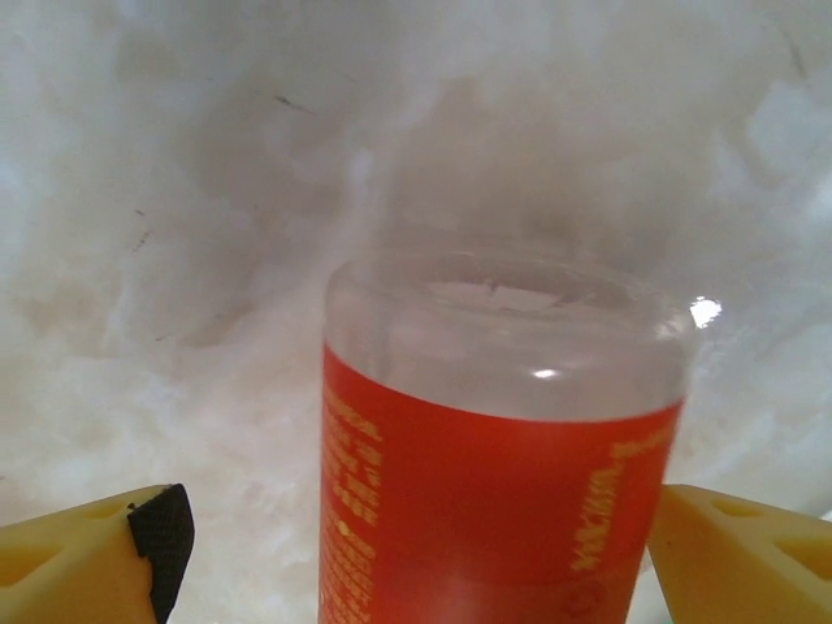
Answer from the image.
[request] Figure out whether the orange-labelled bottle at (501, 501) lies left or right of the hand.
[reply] right
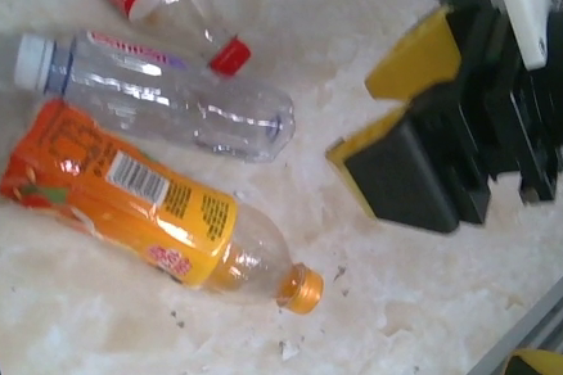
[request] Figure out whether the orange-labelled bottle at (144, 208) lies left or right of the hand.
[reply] left
